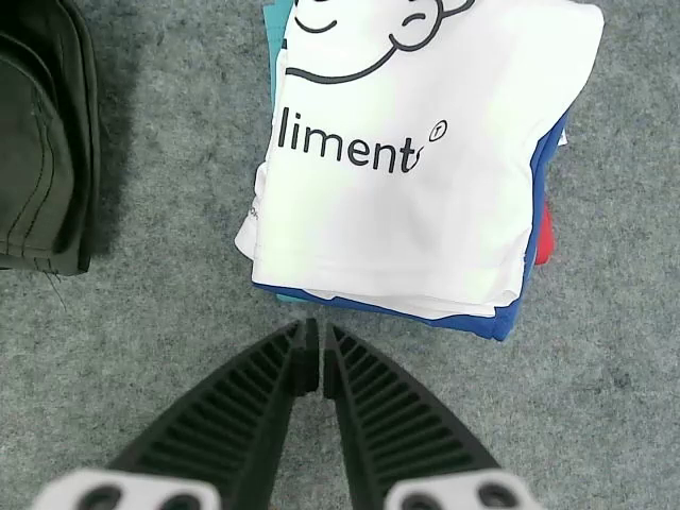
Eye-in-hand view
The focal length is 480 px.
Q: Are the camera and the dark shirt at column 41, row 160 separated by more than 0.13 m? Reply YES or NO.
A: YES
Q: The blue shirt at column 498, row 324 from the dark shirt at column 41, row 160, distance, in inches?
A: 9.8 in
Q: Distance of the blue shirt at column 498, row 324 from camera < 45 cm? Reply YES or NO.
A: YES
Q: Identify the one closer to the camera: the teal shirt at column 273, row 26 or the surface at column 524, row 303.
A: the teal shirt at column 273, row 26
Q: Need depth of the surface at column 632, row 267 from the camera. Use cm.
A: 32.3 cm
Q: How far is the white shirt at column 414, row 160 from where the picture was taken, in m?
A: 0.231 m
